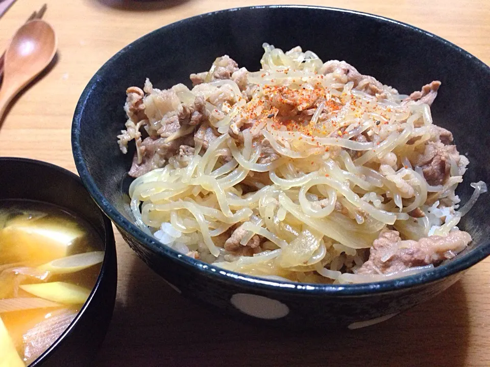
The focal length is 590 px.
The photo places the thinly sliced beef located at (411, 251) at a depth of 23 centimetres.
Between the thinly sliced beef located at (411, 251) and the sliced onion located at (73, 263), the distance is 14 centimetres.
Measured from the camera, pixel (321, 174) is 25 centimetres away.
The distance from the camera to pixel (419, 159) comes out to 27 centimetres.
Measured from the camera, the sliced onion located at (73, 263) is 25 centimetres away.
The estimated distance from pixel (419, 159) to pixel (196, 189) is 10 centimetres.
